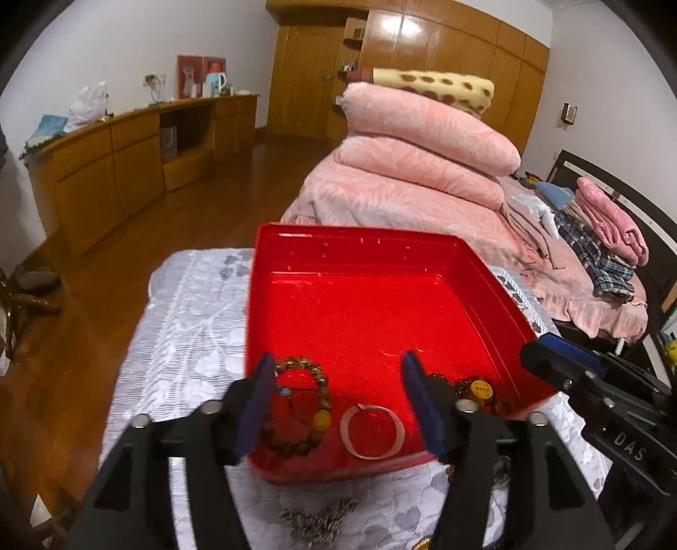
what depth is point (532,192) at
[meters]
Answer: 1.545 m, roughly.
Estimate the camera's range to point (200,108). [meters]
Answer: 1.439 m from the camera.
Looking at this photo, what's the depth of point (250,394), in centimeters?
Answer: 8.1 cm.
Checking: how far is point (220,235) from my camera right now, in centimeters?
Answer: The depth is 118.0 cm.
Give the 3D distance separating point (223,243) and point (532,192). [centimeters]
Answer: 220.1 cm or so.
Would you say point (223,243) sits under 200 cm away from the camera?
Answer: Yes.
